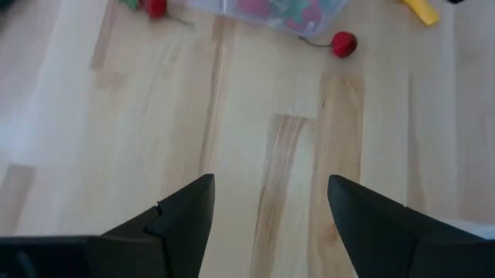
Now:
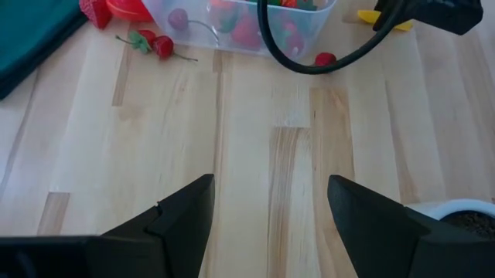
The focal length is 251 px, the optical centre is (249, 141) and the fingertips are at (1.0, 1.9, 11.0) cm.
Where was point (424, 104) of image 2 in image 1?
[448, 103]
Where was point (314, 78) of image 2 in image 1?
[328, 61]
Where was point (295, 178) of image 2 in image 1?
[292, 176]
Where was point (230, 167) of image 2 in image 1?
[220, 156]
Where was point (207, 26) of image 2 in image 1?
out of view
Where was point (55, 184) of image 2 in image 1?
[17, 156]
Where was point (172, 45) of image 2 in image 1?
[166, 4]
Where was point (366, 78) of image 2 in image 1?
[387, 66]
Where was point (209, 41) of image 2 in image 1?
[211, 3]
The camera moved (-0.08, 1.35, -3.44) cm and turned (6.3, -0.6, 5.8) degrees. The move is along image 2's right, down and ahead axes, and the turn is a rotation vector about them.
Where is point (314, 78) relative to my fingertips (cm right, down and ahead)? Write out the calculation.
In image 1: (328, 61)
Lens distortion: small
Corrected for the turn = (328, 61) rotated by (-6.3, 0.6, -5.8) degrees = (322, 83)
Shift in x = 322 - 314 = 8 px, too small to triangulate
Depth ≈ 28.5 cm
Right of the camera = (x - centre x) × depth / focal length = (314 - 249) × 28.5 / 251 = 7.4 cm
Down from the camera = (y - centre y) × depth / focal length = (78 - 141) × 28.5 / 251 = -7.2 cm
Offset = (right, down, depth) - fingertips = (7.4, -7.2, 28.5) - (1.0, 1.9, 11.0) = (6.4, -9.1, 17.5) cm
If I closed now, would that point be between the fingertips? no
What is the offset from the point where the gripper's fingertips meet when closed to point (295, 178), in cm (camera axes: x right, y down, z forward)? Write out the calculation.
In image 1: (292, 176)
Lens distortion: small
Corrected for the turn = (292, 176) rotated by (-6.3, 0.6, -5.8) degrees = (300, 200)
Shift in y = 200 - 178 = 22 px
Pixels from centre = 200 - 141 = 59 px
Depth = (focal length × move down - pixels from centre × move ahead) / shift = (251 × 1.35 - 59 × (-3.44)) / 22 = (338.85 - (-202.96)) / 22 = 541.81 / 22 = 24.6 cm
Right of the camera = (x - centre x) × depth / focal length = (295 - 249) × 24.6 / 251 = 4.5 cm
Down from the camera = (y - centre y) × depth / focal length = (178 - 141) × 24.6 / 251 = 3.6 cm
Offset = (right, down, depth) - fingertips = (4.5, 3.6, 24.6) - (1.0, 1.9, 11.0) = (3.5, 1.7, 13.6) cm
If I closed now, would that point be between the fingertips? no
